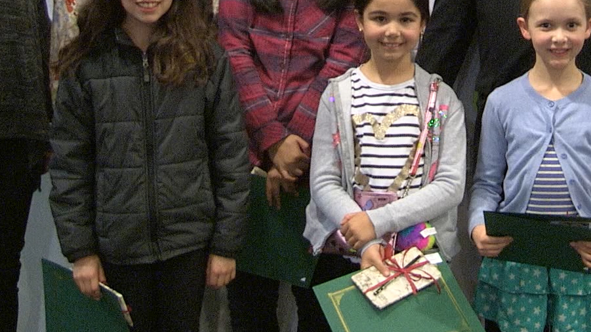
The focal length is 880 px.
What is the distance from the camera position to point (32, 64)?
7.31ft

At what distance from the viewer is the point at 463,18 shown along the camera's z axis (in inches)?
88.8

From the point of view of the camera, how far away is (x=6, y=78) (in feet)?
7.23

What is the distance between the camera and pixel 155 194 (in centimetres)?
204

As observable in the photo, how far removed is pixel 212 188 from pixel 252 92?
0.85ft

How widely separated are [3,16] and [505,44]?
4.02 ft

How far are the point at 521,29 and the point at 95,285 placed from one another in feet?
3.76

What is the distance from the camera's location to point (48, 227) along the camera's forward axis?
270 centimetres

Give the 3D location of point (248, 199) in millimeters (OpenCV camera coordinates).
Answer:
(-109, 78, 2135)

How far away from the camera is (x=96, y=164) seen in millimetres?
2071

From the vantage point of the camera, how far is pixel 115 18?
204 centimetres

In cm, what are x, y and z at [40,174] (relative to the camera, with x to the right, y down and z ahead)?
(-67, 2, 240)

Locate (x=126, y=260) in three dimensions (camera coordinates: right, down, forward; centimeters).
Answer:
(-38, 21, 207)

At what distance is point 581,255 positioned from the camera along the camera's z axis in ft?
5.98

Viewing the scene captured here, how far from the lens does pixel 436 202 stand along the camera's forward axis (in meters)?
1.96

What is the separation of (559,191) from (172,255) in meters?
0.89

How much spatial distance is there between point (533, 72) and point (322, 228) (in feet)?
2.00

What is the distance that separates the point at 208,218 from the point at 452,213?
57 centimetres
